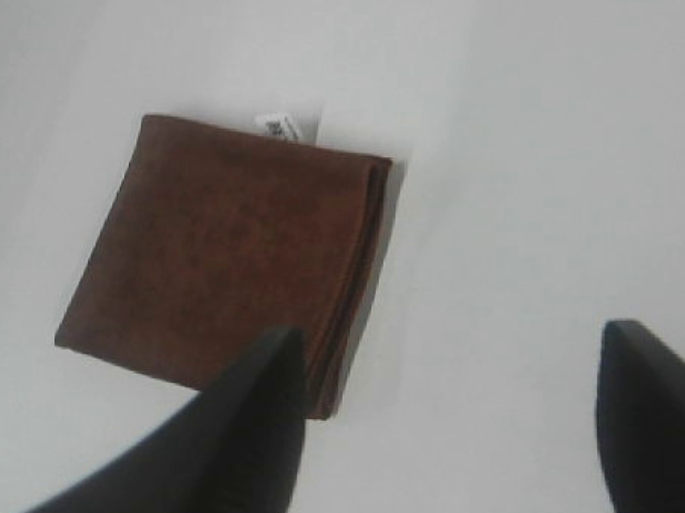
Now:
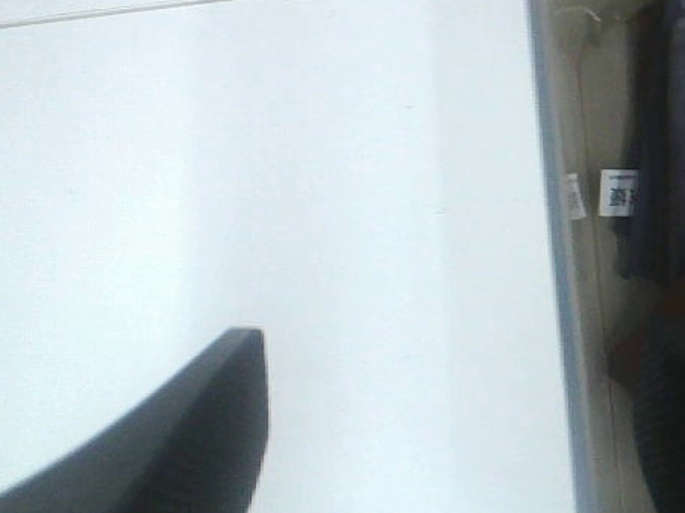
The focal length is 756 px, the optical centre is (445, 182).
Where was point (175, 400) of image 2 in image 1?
on the gripper
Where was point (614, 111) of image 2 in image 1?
out of view
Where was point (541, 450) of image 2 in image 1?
out of view
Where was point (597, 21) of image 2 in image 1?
out of view
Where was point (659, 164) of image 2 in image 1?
out of view
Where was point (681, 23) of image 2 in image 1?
out of view
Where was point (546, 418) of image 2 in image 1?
out of view
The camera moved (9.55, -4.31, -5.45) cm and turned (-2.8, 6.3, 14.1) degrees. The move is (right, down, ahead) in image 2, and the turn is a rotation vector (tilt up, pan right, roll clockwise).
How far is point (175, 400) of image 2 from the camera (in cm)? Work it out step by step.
Same point in image 1: it moves with the camera, so can't triangulate
Depth: about 9.1 cm
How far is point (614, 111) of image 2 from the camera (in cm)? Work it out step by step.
Same point in image 1: out of view, so can't triangulate
Depth: about 44.1 cm
